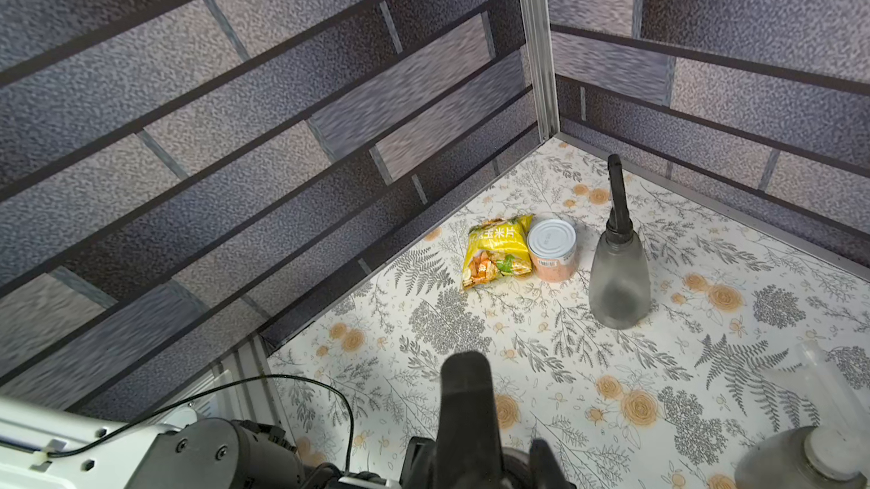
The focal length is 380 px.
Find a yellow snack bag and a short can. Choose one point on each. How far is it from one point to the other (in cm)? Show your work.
Yellow snack bag: at (493, 251), depth ≈ 62.0 cm
Short can: at (552, 251), depth ≈ 57.1 cm
Offset in the image plane ≈ 8.7 cm
Depth offset = 62.0 − 57.1 = 4.9 cm
Distance = √(offset in the image plane² + depth offset²) = √(8.7² + 4.9²) = 10.0 cm
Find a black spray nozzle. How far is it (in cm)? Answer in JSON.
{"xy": [619, 202], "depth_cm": 41.9}
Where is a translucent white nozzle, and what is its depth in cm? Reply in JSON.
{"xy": [827, 387], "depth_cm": 25.5}
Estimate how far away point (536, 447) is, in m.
0.09
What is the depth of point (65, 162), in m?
0.43
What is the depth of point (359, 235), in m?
0.73
